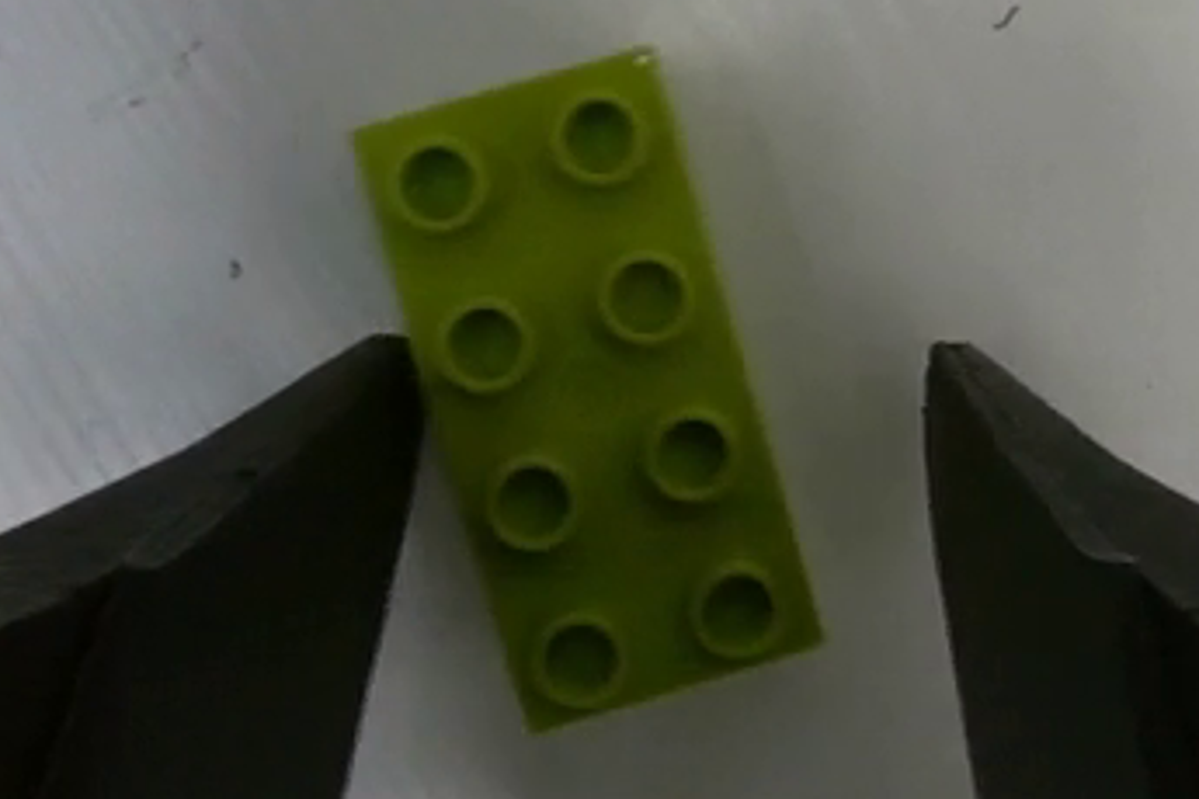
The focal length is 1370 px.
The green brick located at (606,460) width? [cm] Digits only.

3.1

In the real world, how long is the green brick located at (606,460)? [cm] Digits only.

6.3

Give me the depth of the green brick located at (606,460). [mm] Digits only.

137

